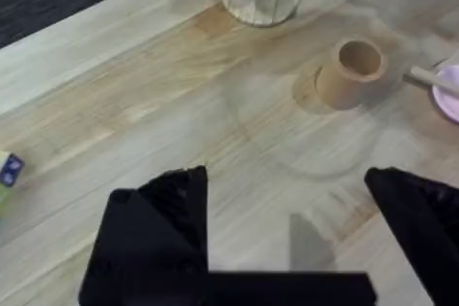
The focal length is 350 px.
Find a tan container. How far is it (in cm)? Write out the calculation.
Pixel: (355, 68)
Opposite edges: (328, 59), (372, 88)
Size in pixels = √((372 - 328)² + (88 - 59)²) = 53 px
Real size ≈ 5.5 cm
Depth = focal length · real size / size in pixels = 350 · 5.5 / 53 = 36.3 cm
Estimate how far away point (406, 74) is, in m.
0.428
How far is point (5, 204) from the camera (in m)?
0.352
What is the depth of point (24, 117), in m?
0.393
